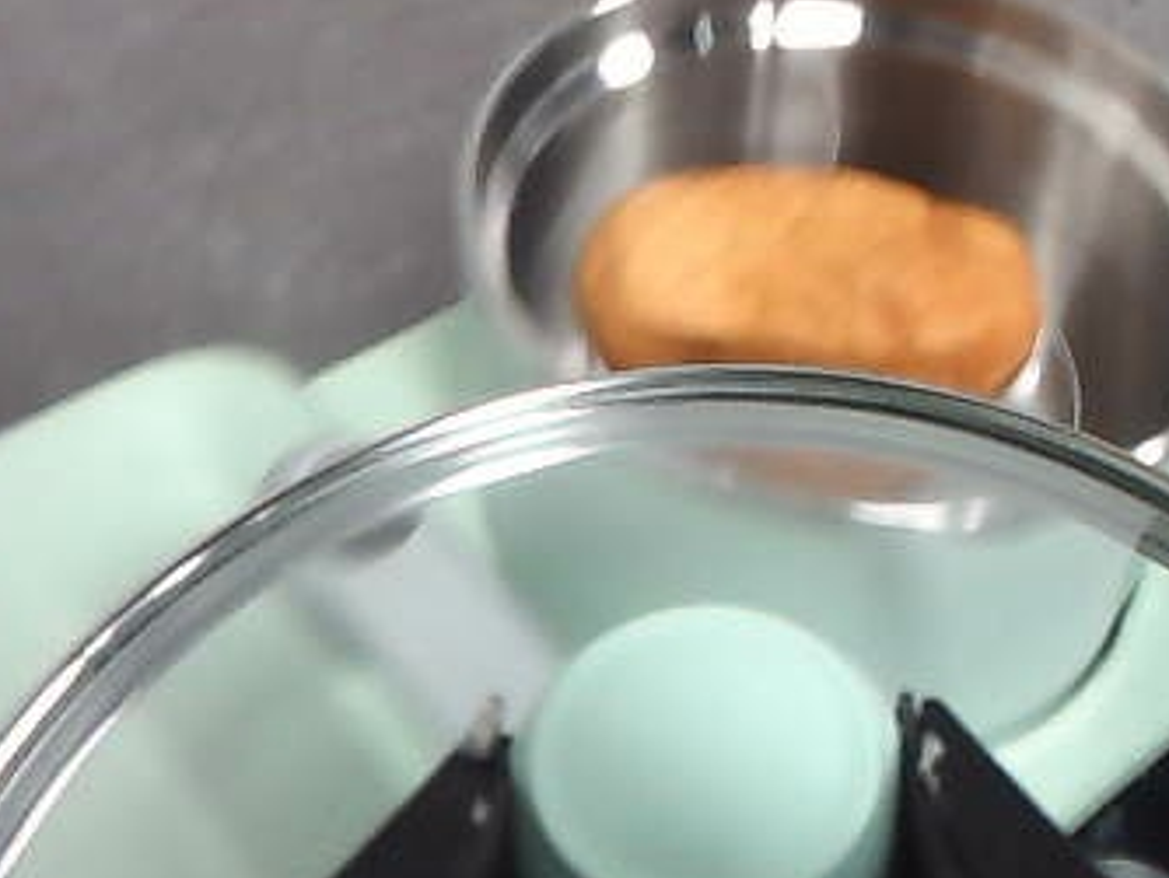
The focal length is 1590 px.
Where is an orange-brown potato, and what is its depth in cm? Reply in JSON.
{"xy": [859, 271], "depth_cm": 30.5}
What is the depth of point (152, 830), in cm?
26.9
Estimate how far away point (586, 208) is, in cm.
33.2
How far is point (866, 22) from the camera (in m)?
0.362
